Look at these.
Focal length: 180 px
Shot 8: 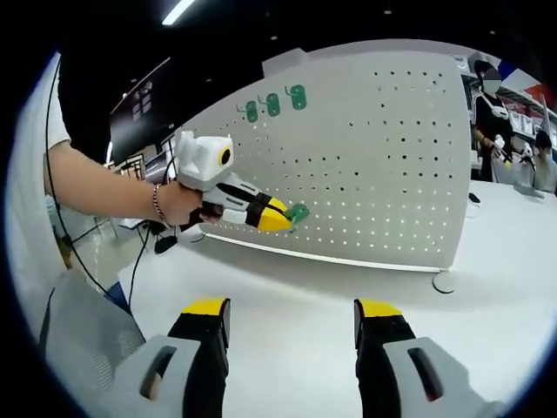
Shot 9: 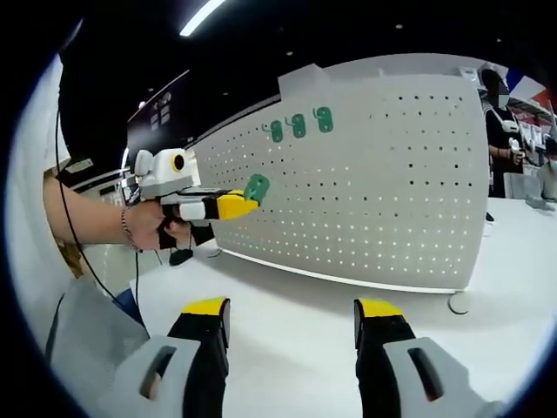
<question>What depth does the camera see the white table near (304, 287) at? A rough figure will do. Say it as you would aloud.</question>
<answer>thirty-seven centimetres</answer>
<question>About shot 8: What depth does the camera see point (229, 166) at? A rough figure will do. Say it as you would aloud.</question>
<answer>twenty-six centimetres</answer>
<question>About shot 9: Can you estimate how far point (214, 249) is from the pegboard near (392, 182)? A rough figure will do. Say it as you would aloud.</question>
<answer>sixty centimetres</answer>
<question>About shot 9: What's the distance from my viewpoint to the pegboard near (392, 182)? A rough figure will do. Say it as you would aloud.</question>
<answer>twenty-five centimetres</answer>
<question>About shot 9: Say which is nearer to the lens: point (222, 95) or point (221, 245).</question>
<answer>point (221, 245)</answer>
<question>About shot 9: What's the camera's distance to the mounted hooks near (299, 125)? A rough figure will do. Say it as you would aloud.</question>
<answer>thirty centimetres</answer>
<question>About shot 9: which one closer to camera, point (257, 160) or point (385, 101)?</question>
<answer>point (385, 101)</answer>
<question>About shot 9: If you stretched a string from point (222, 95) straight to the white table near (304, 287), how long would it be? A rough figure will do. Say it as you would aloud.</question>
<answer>three hundred eighty-seven centimetres</answer>
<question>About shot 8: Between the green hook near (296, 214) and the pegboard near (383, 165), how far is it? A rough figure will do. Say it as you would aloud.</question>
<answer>fifteen centimetres</answer>
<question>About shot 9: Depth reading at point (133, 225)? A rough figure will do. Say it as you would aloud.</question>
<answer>twenty centimetres</answer>
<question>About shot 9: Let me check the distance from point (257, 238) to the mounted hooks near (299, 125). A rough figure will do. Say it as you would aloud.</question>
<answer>thirty centimetres</answer>
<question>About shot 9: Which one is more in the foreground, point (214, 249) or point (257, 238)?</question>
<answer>point (257, 238)</answer>
